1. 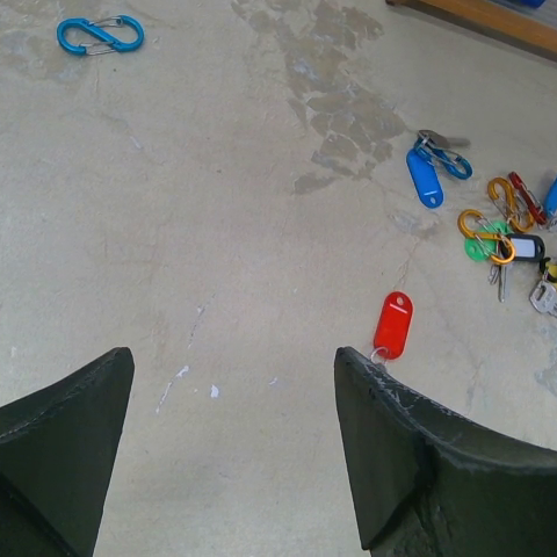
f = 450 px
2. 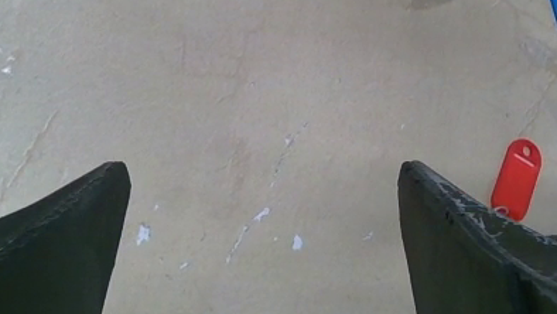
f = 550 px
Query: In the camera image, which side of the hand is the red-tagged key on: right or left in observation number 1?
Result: right
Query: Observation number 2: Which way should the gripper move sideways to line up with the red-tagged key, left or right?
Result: right
